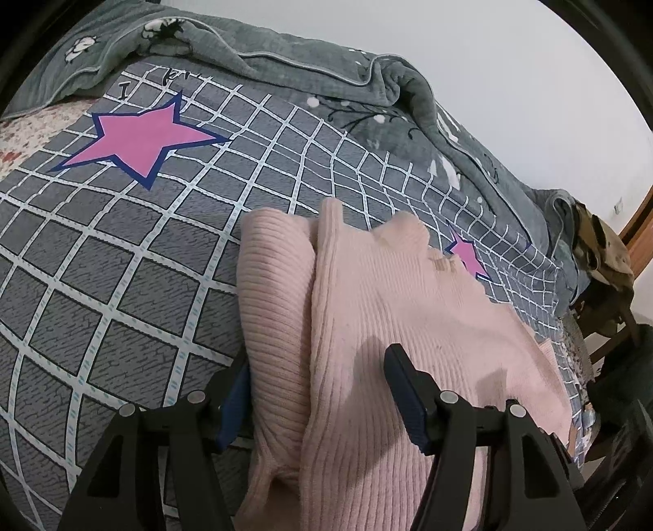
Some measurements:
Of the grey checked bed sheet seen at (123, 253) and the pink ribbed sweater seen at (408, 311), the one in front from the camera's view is the grey checked bed sheet.
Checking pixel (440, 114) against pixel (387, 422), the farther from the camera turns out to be pixel (440, 114).
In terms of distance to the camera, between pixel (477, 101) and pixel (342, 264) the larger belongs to pixel (477, 101).
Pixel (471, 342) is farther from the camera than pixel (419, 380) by 71 millimetres.
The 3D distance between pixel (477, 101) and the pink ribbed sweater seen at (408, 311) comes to 837 millimetres.
